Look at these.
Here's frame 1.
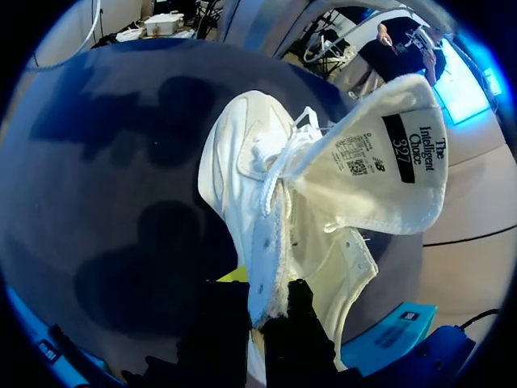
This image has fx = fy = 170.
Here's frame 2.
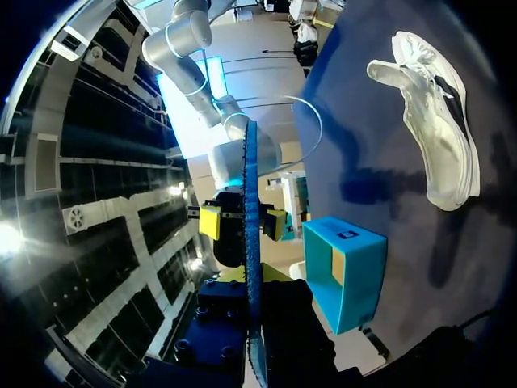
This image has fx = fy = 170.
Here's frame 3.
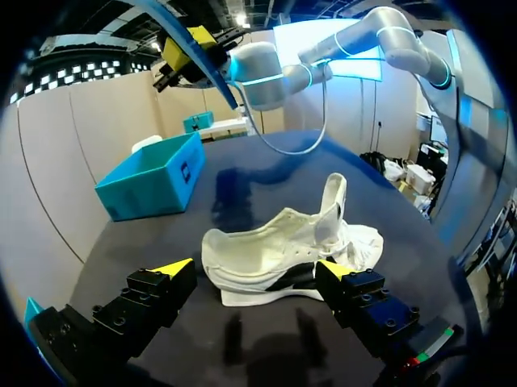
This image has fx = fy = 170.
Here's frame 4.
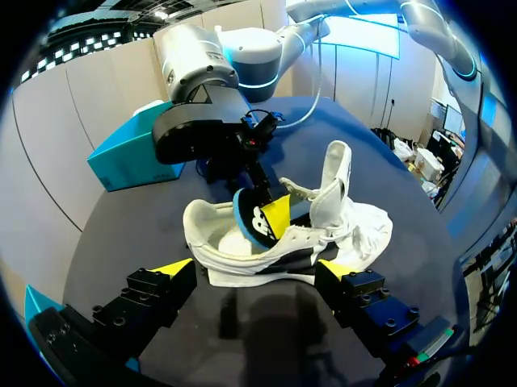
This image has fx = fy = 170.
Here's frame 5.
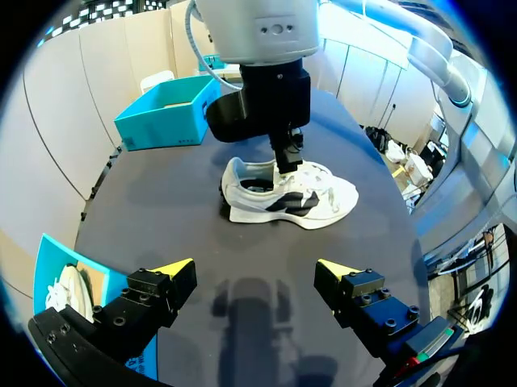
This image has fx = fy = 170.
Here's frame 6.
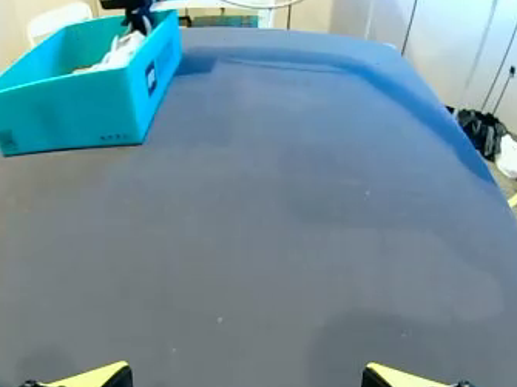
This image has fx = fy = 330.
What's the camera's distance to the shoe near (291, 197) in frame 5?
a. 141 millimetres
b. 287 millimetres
b
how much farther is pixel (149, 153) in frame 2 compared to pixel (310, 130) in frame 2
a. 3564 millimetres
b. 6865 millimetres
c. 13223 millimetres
a
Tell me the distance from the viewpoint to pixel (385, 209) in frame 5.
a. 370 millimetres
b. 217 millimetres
a
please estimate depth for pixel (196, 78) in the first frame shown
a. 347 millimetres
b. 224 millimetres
b
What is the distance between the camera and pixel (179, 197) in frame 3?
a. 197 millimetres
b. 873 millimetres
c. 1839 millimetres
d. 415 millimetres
d
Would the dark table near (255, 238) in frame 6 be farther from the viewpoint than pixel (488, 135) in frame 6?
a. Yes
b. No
b
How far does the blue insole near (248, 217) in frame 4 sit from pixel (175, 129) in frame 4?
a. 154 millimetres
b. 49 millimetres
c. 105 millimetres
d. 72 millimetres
c
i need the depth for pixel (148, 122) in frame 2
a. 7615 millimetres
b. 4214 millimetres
b
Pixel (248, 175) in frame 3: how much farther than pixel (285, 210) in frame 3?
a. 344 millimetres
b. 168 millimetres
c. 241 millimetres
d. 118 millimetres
a
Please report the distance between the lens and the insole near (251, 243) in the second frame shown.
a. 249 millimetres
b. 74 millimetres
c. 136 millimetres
b
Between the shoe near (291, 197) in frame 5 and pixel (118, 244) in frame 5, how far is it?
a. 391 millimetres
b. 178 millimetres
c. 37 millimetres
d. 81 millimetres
a
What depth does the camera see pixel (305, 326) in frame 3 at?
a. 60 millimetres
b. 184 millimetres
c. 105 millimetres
b
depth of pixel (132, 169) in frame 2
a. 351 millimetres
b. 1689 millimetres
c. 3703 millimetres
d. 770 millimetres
c
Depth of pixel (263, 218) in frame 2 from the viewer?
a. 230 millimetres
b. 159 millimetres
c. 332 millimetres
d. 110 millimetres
a
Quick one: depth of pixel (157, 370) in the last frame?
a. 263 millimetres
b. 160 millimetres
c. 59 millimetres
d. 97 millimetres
a
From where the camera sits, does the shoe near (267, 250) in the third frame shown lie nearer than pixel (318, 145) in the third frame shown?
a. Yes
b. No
a
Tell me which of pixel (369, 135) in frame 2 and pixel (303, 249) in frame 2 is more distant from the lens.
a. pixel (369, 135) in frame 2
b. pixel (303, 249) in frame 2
b
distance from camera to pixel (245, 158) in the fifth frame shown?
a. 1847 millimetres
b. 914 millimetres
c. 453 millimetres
c
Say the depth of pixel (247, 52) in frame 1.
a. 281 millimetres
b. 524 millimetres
a
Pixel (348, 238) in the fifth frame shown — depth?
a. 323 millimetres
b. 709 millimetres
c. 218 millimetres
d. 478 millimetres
a
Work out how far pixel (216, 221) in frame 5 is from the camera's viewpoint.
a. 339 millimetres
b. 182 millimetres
a
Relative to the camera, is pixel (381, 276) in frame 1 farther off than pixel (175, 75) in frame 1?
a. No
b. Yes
b
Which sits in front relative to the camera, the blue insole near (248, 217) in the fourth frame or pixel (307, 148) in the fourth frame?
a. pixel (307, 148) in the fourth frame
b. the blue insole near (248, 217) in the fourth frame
b
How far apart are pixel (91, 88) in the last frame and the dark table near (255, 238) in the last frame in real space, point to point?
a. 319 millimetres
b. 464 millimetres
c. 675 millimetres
a
